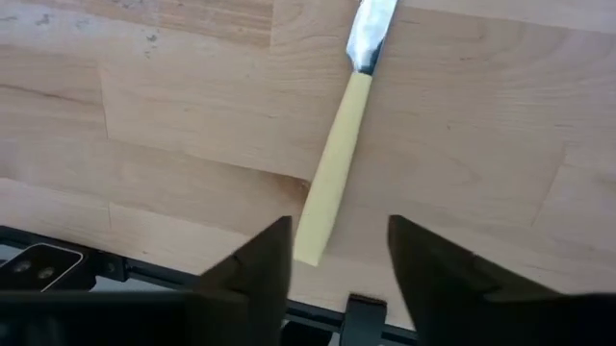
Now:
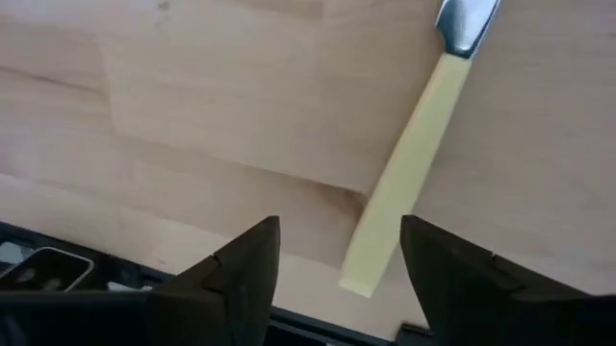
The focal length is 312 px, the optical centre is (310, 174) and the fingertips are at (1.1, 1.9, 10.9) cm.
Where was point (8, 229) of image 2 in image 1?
[3, 231]
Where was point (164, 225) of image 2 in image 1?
[148, 218]
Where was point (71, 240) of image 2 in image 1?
[64, 238]
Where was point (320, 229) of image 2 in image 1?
[276, 212]
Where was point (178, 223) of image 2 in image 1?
[161, 215]
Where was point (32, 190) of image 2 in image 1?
[29, 192]
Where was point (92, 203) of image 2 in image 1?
[86, 201]
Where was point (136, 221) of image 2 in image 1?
[124, 216]
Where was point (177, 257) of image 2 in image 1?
[159, 247]
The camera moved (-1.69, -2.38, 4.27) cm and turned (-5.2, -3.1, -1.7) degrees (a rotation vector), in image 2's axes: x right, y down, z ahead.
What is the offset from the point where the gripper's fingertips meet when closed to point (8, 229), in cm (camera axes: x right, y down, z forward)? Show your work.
Match in image 1: (3, 231)
Lens distortion: small
Without the rotation = (3, 231) rotated by (5.2, 3.1, 1.7) degrees = (37, 192)
Parallax in y = 192 - 229 = -37 px
Pixels from centre = 192 - 174 = 18 px
Depth = (focal length * move down - pixels from centre * move ahead) / parallax = (312 * (-2.38) - 18 * 4.27) / (-37) = (-742.56 - 76.86) / (-37) = -819.42 / (-37) = 22.1 cm
Right of the camera ~ -21.7 cm
Down from the camera ~ 3.9 cm
Offset = (right, down, depth) - fingertips = (-21.7, 3.9, 22.1) - (1.1, 1.9, 10.9) = (-22.8, 2.0, 11.2) cm
Between the fingers? no
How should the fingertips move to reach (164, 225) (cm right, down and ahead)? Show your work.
Match in image 1: (148, 218)
Lens distortion: small
Without the rotation = (148, 218) rotated by (5.2, 3.1, 1.7) degrees = (169, 184)
Parallax in y = 184 - 225 = -41 px
Pixels from centre = 184 - 174 = 10 px
Depth = (focal length * move down - pixels from centre * move ahead) / parallax = (312 * (-2.38) - 10 * 4.27) / (-41) = (-742.56 - 42.7) / (-41) = -785.26 / (-41) = 19.2 cm
Right of the camera = (x - centre x) * depth / focal length = (164 - 310) * 19.2 / 312 = -9.0 cm
Down from the camera = (y - centre y) * depth / focal length = (225 - 174) * 19.2 / 312 = 3.1 cm
Offset = (right, down, depth) - fingertips = (-9.0, 3.1, 19.2) - (1.1, 1.9, 10.9) = (-10.1, 1.2, 8.3) cm
Between the fingers? no
